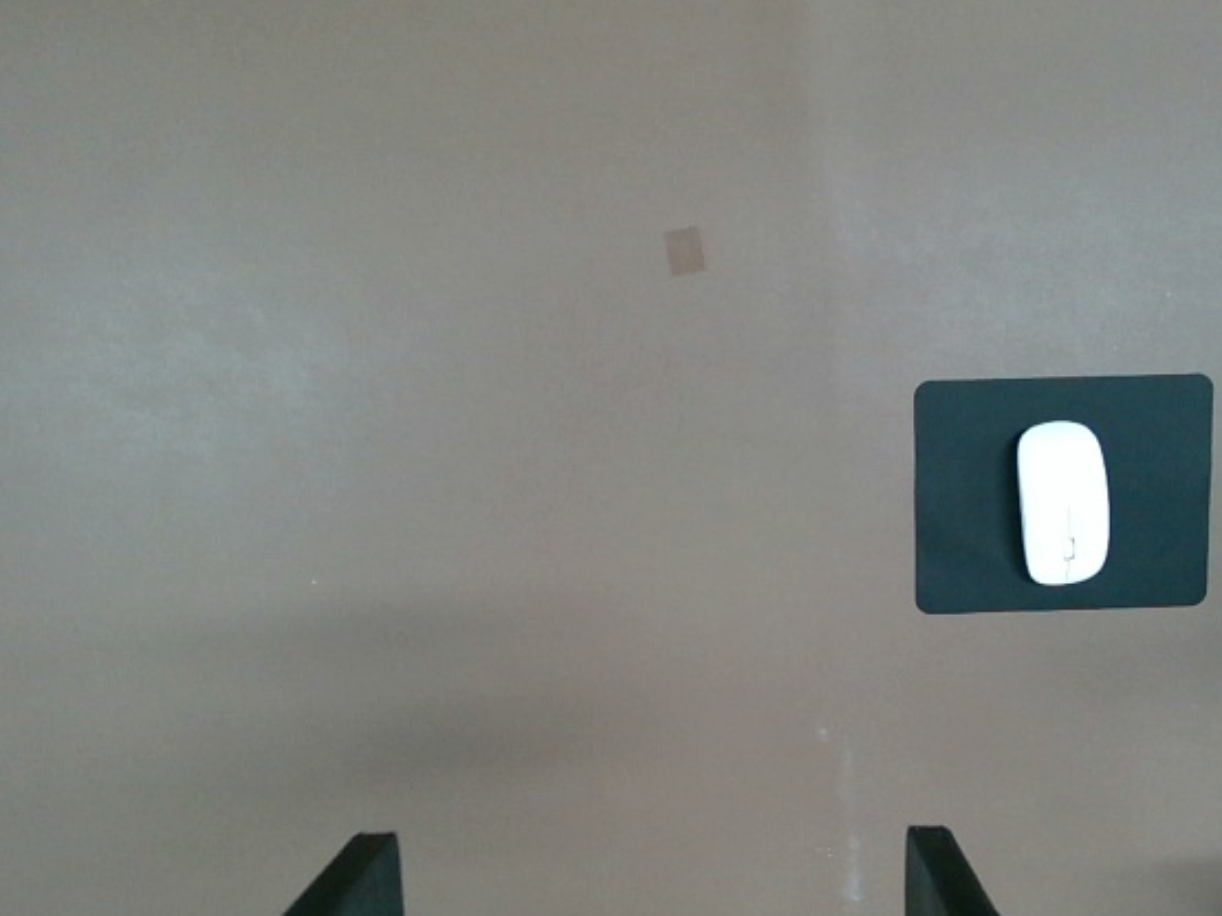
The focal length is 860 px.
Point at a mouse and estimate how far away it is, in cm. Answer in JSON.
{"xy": [1064, 496], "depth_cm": 56.7}
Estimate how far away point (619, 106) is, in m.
0.56
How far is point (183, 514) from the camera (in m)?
0.59
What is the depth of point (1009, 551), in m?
0.60
